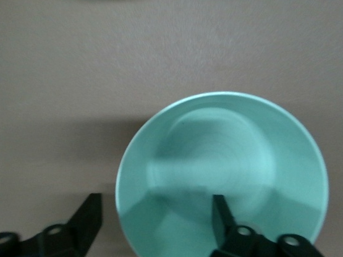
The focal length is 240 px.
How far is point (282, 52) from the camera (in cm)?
16.5
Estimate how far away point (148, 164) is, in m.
0.17
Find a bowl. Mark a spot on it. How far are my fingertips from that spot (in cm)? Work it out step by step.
Where the fingertips would meet: pixel (157, 203), depth ≈ 16.4 cm
Bowl: pixel (223, 166), depth ≈ 16.8 cm
Ahead = object depth - fingertip depth = 16.8 - 16.4 = 0.4 cm
Right of the fingertips ≈ 4.6 cm
Down from the fingertips ≈ -2.5 cm
Distance = sqrt(ahead^2 + right^2 + down^2) = sqrt(0.4^2 + 4.6^2 + (-2.5)^2) = 5.3 cm
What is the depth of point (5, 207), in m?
0.18
